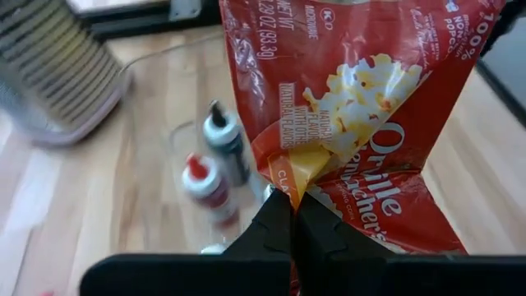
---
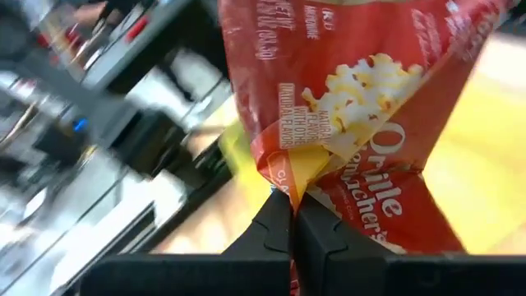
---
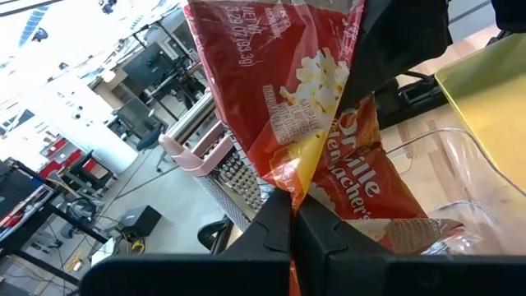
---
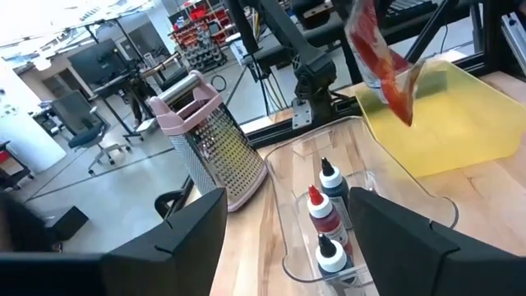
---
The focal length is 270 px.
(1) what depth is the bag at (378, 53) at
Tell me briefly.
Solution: 29.3 cm.
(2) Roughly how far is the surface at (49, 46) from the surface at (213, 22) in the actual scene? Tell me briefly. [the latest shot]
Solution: Around 273.7 cm.
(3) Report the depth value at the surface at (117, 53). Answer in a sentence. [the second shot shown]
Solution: The camera is 59.9 cm from the surface at (117, 53).
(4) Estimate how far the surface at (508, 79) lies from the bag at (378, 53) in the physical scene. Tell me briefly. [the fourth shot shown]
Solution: approx 39.1 cm
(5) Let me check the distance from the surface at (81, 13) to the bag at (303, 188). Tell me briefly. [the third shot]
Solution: Just about 550.1 cm.
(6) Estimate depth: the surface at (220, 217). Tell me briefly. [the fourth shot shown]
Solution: 9.1 cm or so.
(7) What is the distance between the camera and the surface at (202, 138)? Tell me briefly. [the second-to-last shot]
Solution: 36.4 cm, roughly.
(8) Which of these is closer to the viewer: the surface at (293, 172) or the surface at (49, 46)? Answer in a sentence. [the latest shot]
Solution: The surface at (293, 172) is the nearer one.
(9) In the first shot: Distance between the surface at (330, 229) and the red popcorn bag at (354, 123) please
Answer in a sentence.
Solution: They're about 4.0 cm apart.
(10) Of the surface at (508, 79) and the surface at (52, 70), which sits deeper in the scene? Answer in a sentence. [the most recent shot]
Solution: That would be the surface at (52, 70).
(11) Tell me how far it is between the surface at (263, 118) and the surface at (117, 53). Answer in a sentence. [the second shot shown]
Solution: I'd say 64.8 cm.
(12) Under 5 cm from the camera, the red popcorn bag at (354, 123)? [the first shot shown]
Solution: no
